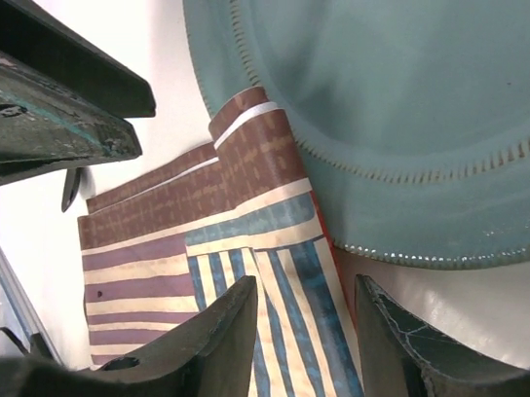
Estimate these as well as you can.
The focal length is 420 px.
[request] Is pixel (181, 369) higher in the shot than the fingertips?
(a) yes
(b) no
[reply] b
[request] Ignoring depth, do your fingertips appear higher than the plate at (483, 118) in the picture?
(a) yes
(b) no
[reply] b
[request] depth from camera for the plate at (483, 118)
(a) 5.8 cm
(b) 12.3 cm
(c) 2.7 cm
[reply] b
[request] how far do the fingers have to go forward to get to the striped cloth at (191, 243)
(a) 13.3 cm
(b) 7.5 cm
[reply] b
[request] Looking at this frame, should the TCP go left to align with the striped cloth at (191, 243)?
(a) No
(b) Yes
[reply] b
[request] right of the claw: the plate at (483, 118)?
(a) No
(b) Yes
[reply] b
